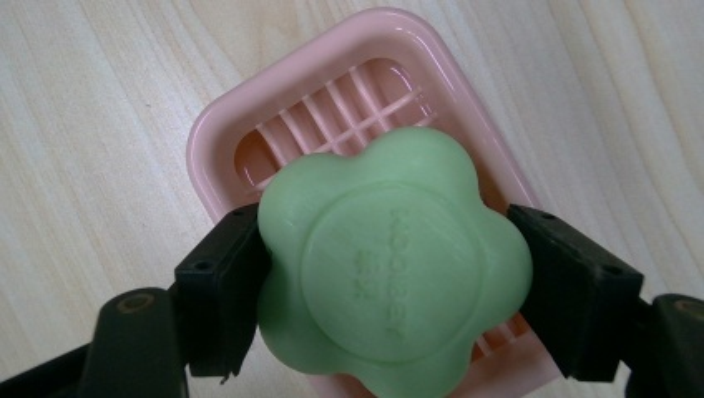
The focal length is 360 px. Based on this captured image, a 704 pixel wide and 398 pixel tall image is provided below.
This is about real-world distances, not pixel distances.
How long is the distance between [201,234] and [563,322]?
12.2 cm

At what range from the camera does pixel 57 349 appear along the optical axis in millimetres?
145

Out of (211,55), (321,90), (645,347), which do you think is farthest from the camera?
(211,55)

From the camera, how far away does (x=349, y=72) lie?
11.2cm

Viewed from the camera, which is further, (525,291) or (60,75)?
(60,75)

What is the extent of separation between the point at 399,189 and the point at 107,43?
0.453ft

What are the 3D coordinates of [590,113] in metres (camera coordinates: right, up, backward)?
(0.088, 0.031, -0.131)

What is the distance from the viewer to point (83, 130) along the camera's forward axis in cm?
14.0

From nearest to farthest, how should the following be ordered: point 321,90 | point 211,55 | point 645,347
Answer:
point 645,347
point 321,90
point 211,55

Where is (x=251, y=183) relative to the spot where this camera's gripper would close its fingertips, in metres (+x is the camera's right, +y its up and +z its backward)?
(-0.041, 0.012, -0.006)

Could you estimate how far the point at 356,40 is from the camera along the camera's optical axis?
103 mm

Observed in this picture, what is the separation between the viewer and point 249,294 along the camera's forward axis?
0.248ft

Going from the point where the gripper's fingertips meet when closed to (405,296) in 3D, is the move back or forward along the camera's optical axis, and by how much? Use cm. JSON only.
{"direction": "back", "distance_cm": 4.3}

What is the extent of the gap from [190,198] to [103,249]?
0.041 meters

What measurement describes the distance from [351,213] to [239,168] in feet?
0.194

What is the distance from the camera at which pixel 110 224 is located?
14.2cm

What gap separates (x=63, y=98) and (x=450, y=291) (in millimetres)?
160

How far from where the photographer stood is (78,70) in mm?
140

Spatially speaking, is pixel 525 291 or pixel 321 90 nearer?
pixel 525 291

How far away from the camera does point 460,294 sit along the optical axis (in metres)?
0.069

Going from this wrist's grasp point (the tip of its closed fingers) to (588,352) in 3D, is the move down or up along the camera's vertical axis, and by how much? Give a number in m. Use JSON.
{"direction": "down", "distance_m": 0.022}

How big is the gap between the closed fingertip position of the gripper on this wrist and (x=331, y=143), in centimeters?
3.0

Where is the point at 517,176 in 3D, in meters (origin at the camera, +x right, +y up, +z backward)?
(0.047, 0.006, -0.102)

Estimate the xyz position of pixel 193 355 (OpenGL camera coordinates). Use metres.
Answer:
(-0.030, -0.030, -0.068)

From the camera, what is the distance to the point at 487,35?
5.18 inches

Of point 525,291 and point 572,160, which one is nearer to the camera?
point 525,291

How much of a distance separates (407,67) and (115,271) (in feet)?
0.441
